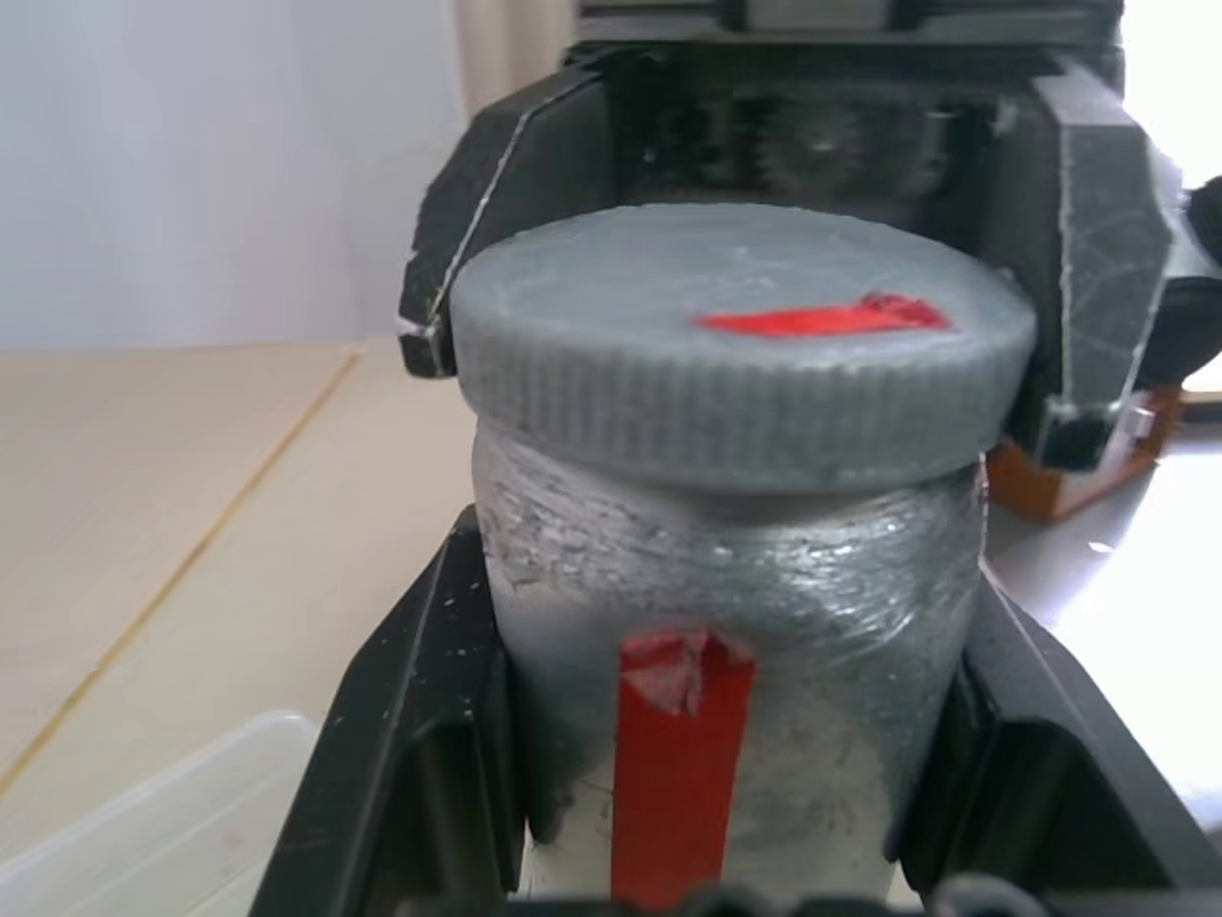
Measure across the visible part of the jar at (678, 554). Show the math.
True size ~ 4.0 cm
Edges: (487, 557), (978, 550)
Size in the image = sqrt((978 - 487)**2 + (557 - 550)**2) = 491 px
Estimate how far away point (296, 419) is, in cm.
50.0
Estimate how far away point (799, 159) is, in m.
0.103
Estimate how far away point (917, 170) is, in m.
0.098
